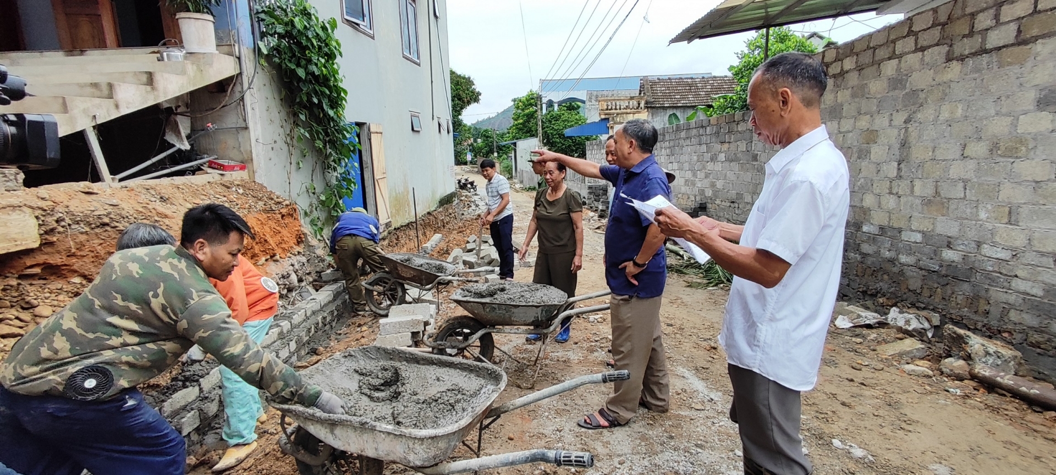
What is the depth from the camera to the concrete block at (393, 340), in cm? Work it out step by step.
Opposite edges: (373, 343), (412, 339)
Actual size parallel to the image plane ~ 32.3 cm
Size in the image = sqrt((412 - 373)**2 + (343 - 339)**2) = 39 px
Focal length ~ 480 px
Depth = focal length * actual size / size in the image = 480 * 32.3 / 39 = 397.5 cm
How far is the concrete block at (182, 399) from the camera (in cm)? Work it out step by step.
Opposite edges: (161, 413), (199, 387)
Actual size parallel to the image plane ~ 30.1 cm
Size in the image = sqrt((199 - 161)**2 + (413 - 387)**2) = 46 px
Depth = focal length * actual size / size in the image = 480 * 30.1 / 46 = 314.1 cm
